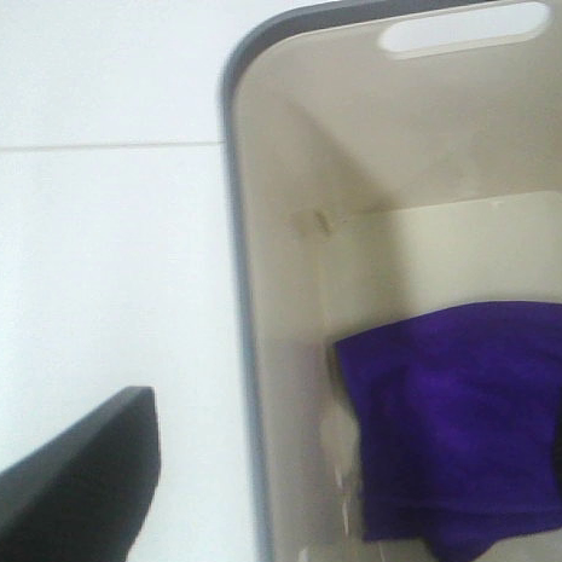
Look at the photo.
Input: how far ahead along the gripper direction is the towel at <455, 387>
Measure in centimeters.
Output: 24.4 centimeters
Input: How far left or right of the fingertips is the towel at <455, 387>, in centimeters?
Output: right 7.3 centimeters
